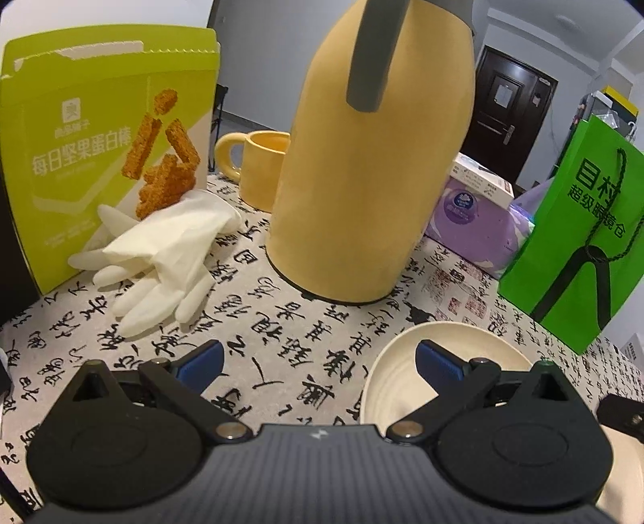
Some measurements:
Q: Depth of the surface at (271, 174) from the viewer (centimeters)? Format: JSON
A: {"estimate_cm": 33.0}
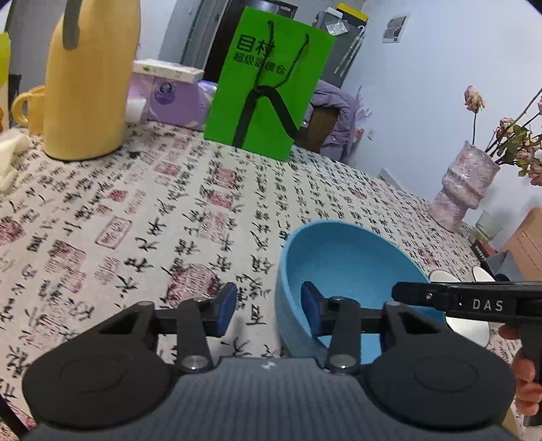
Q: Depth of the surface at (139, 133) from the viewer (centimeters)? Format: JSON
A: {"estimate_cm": 39.2}
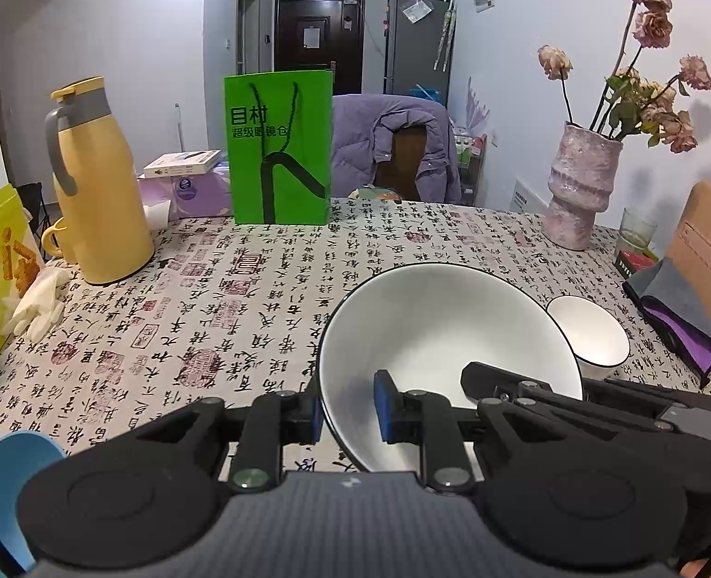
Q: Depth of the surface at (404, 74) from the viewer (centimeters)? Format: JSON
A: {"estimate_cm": 263.5}
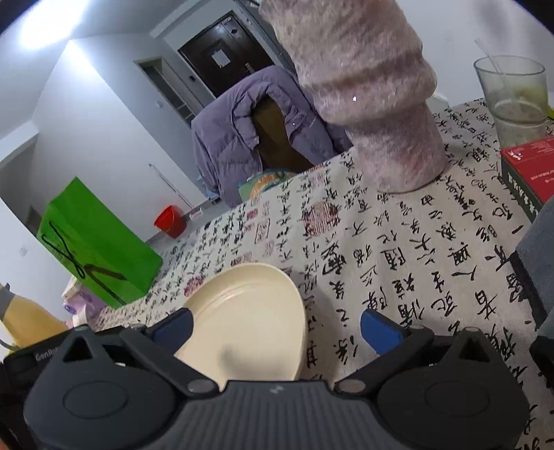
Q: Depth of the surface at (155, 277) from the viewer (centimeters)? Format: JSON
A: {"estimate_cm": 51.3}
